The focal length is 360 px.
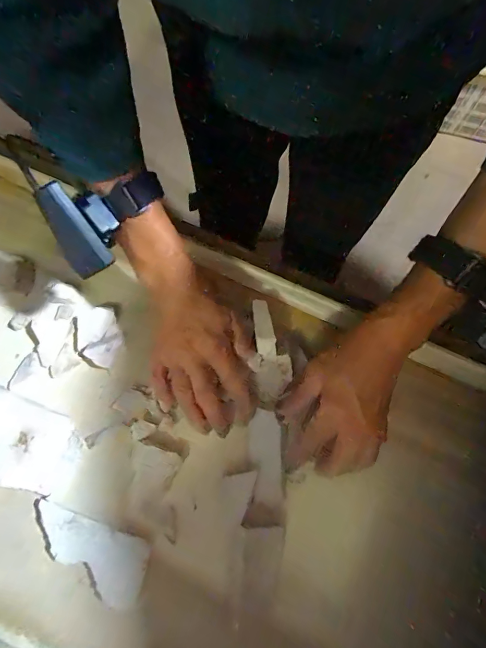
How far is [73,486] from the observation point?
0.341 m

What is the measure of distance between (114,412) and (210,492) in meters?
0.125

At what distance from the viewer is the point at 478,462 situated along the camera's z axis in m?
0.312

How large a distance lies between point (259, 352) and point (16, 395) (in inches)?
9.86

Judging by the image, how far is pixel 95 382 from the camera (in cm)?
38.3

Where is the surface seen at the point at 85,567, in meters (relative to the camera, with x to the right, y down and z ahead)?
(-0.138, 0.214, 0.318)

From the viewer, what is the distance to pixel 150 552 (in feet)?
1.076

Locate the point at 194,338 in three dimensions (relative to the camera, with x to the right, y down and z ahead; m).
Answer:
(-0.045, 0.013, 0.335)

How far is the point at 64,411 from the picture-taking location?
36.8cm

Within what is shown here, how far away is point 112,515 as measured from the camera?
336 mm

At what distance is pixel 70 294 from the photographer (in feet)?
1.343

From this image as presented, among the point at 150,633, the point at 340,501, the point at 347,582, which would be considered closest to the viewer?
the point at 150,633

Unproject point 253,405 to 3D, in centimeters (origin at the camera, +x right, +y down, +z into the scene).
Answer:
(1.1, 8.1, 35.9)

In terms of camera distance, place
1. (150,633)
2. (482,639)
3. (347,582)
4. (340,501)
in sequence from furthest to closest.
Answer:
(340,501), (347,582), (150,633), (482,639)

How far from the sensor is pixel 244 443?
355 mm

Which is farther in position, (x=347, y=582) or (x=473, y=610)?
(x=347, y=582)

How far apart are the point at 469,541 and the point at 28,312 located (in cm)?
47.5

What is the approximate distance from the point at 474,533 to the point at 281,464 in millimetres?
162

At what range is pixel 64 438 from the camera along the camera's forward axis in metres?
0.356

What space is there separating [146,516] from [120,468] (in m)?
0.051

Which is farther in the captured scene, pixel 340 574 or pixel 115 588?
pixel 340 574

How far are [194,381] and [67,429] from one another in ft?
0.460

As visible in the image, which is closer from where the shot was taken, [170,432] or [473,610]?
[473,610]
